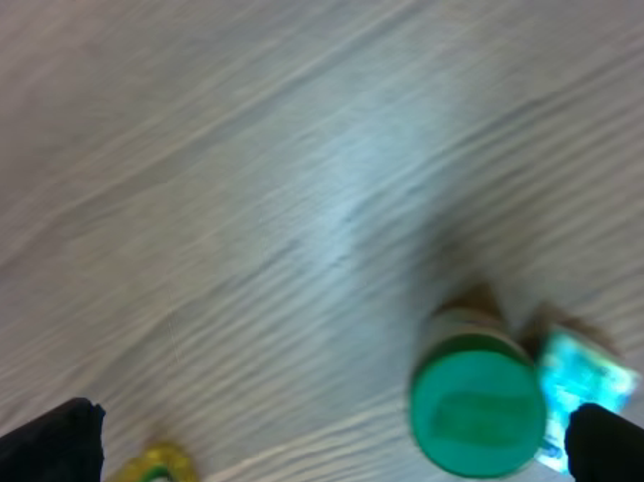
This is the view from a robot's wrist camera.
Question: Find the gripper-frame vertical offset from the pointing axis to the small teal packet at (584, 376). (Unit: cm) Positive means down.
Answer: 9.9

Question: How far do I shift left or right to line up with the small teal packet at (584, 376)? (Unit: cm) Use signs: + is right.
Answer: 13.3

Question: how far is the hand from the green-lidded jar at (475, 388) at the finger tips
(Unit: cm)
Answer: 13.5

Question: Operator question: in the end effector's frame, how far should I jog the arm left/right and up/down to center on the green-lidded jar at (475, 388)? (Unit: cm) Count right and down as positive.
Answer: (5.9, 7.3)

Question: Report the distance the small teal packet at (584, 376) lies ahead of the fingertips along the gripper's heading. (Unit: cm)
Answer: 13.8

